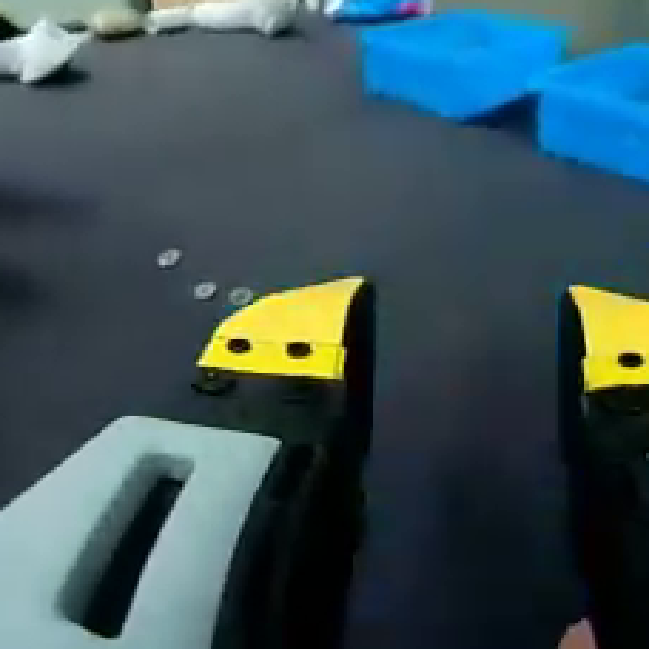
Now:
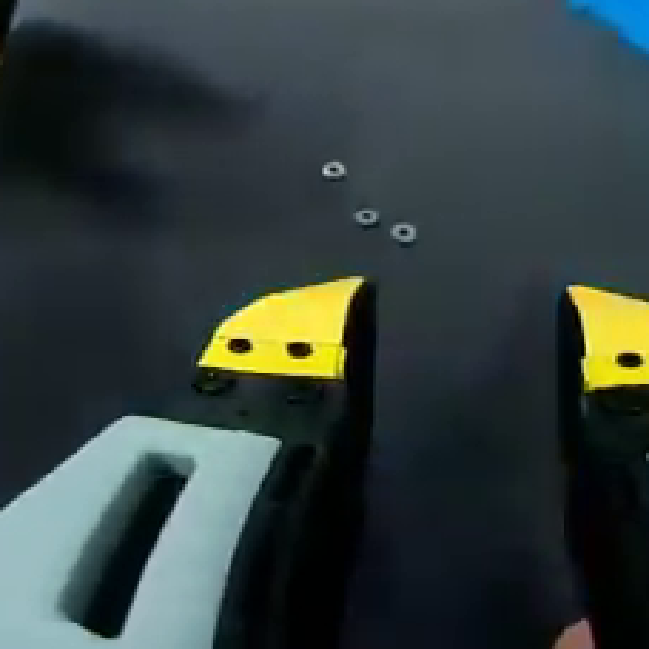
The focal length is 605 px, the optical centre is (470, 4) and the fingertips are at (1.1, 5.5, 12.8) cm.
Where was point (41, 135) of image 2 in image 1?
out of view
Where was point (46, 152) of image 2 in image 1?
out of view
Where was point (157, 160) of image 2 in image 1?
[12, 277]
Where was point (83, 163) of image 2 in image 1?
out of view
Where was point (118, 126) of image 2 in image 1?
out of view
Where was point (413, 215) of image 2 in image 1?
[249, 282]
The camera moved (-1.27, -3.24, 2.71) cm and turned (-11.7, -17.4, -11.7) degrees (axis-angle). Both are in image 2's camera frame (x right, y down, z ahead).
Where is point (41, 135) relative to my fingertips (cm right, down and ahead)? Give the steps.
Same point in image 1: out of view, so can't triangulate
Depth by eye ≈ 23.0 cm
Right of the camera ≈ -20.5 cm
Down from the camera ≈ 6.2 cm
Offset = (right, down, depth) − fingertips = (-20.5, 6.2, 23.0) − (1.1, 5.5, 12.8) = (-21.6, 0.7, 10.2) cm
Would the fingertips close on that exact spot? no
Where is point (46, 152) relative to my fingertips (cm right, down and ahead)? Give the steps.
Same point in image 1: out of view, so can't triangulate
Depth by eye ≈ 22.1 cm
Right of the camera ≈ -19.4 cm
Down from the camera ≈ 6.8 cm
Offset = (right, down, depth) − fingertips = (-19.4, 6.8, 22.1) − (1.1, 5.5, 12.8) = (-20.5, 1.3, 9.3) cm
Would the fingertips close on that exact spot? no
